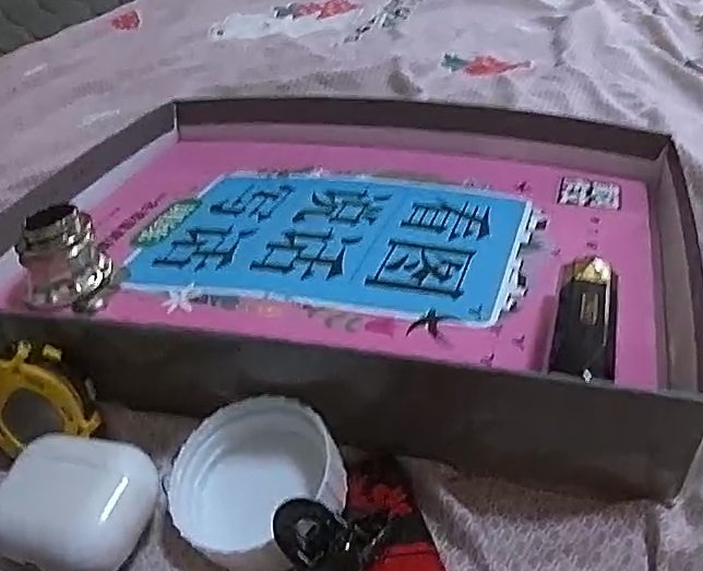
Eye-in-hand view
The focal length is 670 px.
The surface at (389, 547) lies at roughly 16.4 cm from the camera.
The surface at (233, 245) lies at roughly 30.1 cm from the camera.
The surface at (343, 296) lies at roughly 25.8 cm from the camera.
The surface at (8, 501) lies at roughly 17.6 cm from the camera.
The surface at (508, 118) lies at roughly 36.1 cm from the camera.
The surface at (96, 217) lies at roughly 34.7 cm from the camera.
